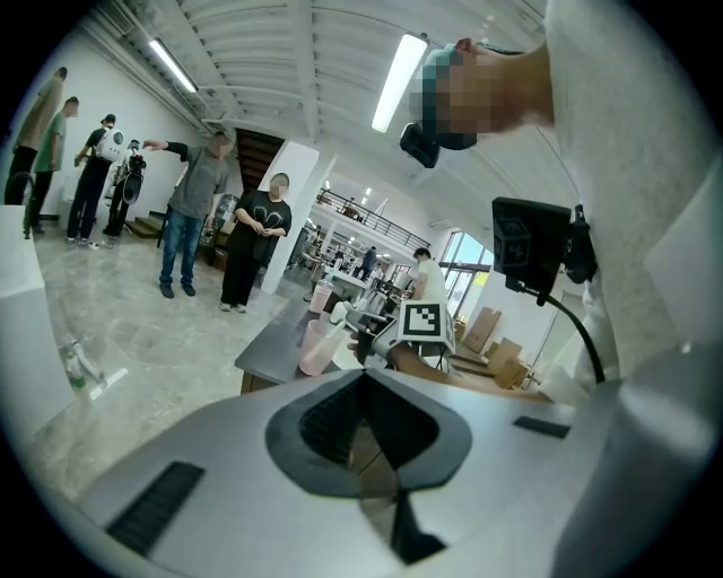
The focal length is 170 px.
Tell me the distance between the cup near (314, 346) and pixel (301, 166).
[a] 3.32 metres
[b] 5.41 metres
[c] 8.79 metres
[d] 14.29 metres
[a]

Compute the norm of the vector from pixel (243, 148) to pixel (419, 216).
[a] 4.89 metres
[b] 8.42 metres
[a]

For my depth test, please say which of the cup near (314, 346) and pixel (294, 167) is the farther object.
[a] the cup near (314, 346)
[b] pixel (294, 167)
[b]

Quick one: pixel (301, 166) or pixel (446, 269), which is farther out from the camera?
[a] pixel (301, 166)
[b] pixel (446, 269)
[b]

In this image, is pixel (275, 356) over 0.7 metres away from the camera?
[a] No
[b] Yes
[a]

